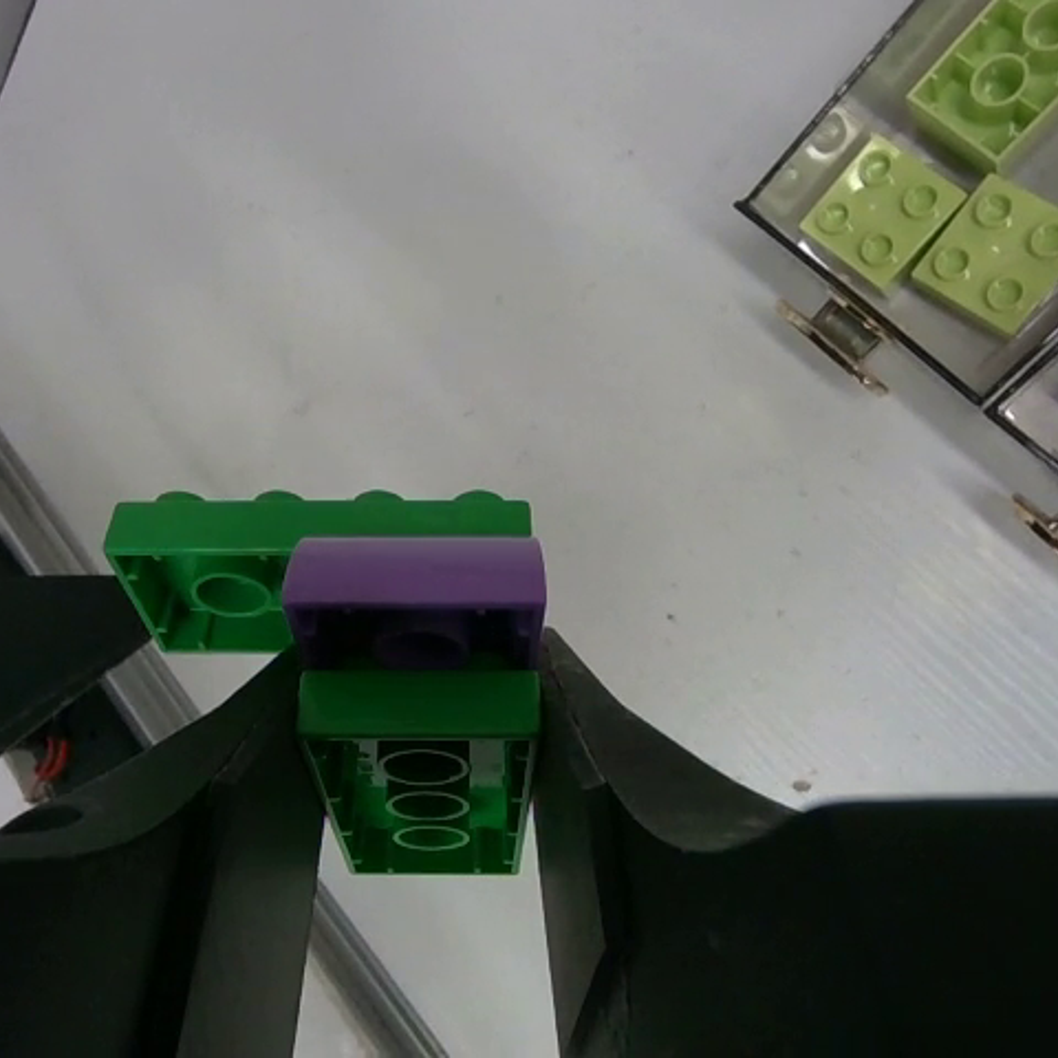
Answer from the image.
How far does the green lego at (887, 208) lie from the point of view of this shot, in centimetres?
~24.5 cm
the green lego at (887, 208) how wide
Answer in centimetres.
~3.1 cm
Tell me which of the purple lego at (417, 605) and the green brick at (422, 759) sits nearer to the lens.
the purple lego
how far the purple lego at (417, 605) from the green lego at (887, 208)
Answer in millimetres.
~211 mm
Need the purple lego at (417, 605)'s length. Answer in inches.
~1.3 in
